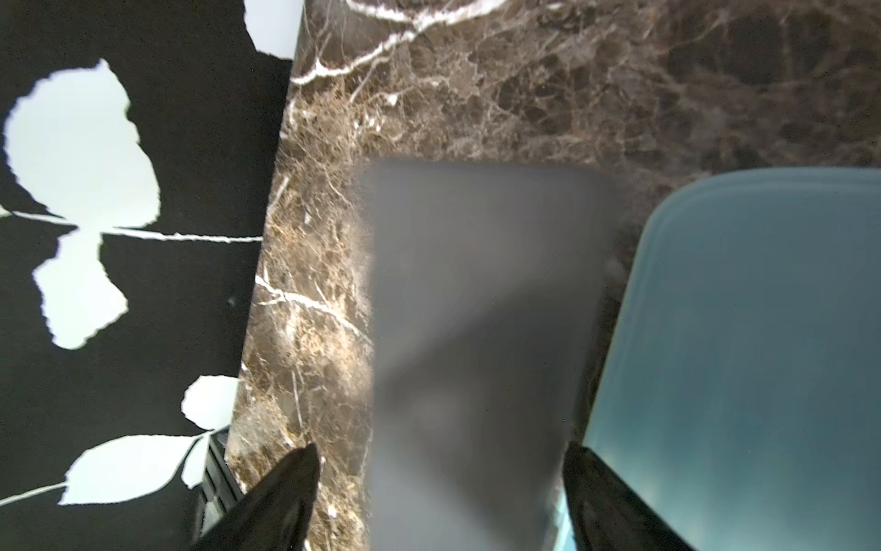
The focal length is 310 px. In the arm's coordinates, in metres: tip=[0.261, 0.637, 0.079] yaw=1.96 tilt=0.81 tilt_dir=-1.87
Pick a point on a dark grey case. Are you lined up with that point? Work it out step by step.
Dark grey case: pixel (477, 310)
Going straight down, the gripper lands at: (512, 408)
Gap right in the picture ≈ -0.018 m
Gap up in the picture ≈ 0.039 m
Picture right, in the arm's axes = (cos(yaw), sin(yaw)) = (cos(1.96), sin(1.96)) = (-0.379, 0.925)
Picture up, in the arm's axes = (-sin(yaw), cos(yaw)) = (-0.925, -0.379)
Move = gap right × picture right + gap up × picture up = -0.018 × (-0.379, 0.925) + 0.039 × (-0.925, -0.379) = (-0.029, -0.031) m
Target = tip + move = (0.261, 0.637) + (-0.029, -0.031) = (0.232, 0.606) m
Distance to move = √((-0.029)² + (-0.031)²) = 0.042 m
Lined up (within 0.02 m)? 0.042 ≥ 0.02, so no
